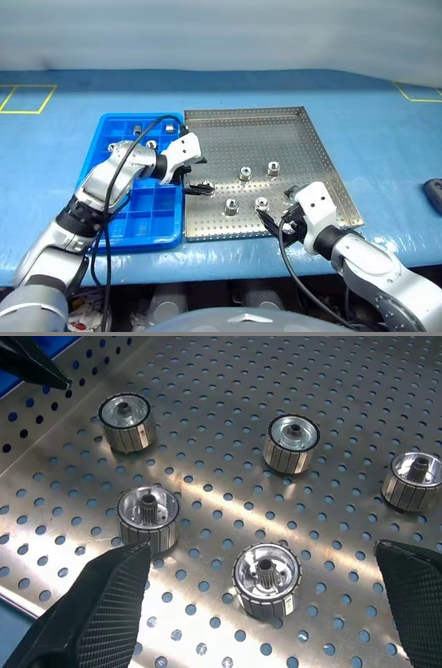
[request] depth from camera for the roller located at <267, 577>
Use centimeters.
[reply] roughly 18.1 centimetres
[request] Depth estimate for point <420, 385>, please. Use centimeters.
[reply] roughly 32.0 centimetres
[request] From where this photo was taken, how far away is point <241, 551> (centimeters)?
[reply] roughly 22.0 centimetres
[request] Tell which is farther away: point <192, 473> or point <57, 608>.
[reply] point <192, 473>
